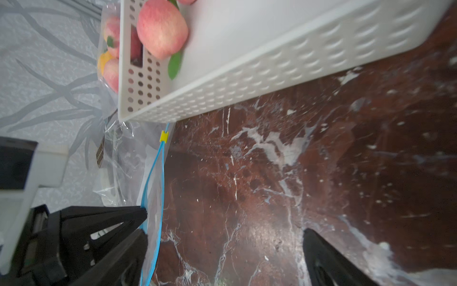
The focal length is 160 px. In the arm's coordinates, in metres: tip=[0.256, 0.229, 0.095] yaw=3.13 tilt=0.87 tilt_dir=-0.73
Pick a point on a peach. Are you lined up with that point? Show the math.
Peach: pixel (162, 28)
Where the gripper would land if lowered straight down: (283, 203)
Gap right in the image ≈ -0.146 m
Gap up in the image ≈ 0.212 m
Image right, in the arm's axes = (cos(yaw), sin(yaw)) = (cos(3.13), sin(3.13)) = (-1.000, 0.012)
Image up, in the arm's axes = (-sin(yaw), cos(yaw)) = (-0.012, -1.000)
Move = gap right × image right + gap up × image up = -0.146 × (-1.000, 0.012) + 0.212 × (-0.012, -1.000) = (0.143, -0.214) m
Goal = tip + move = (0.256, 0.229) + (0.143, -0.214) = (0.399, 0.015) m
Distance to move = √(0.143² + (-0.214)²) = 0.257 m
Lined up (within 0.02 m)? 0.257 ≥ 0.02, so no
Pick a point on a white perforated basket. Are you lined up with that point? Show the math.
White perforated basket: pixel (326, 43)
Where the gripper would land if lowered straight down: (283, 203)
Gap right in the image ≈ 0.049 m
Gap up in the image ≈ 0.105 m
Image right, in the arm's axes = (cos(yaw), sin(yaw)) = (cos(3.13), sin(3.13)) = (-1.000, 0.012)
Image up, in the arm's axes = (-sin(yaw), cos(yaw)) = (-0.012, -1.000)
Move = gap right × image right + gap up × image up = 0.049 × (-1.000, 0.012) + 0.105 × (-0.012, -1.000) = (-0.050, -0.104) m
Goal = tip + move = (0.256, 0.229) + (-0.050, -0.104) = (0.206, 0.125) m
Distance to move = √((-0.050)² + (-0.104)²) = 0.115 m
Lined up (within 0.02 m)? 0.115 ≥ 0.02, so no
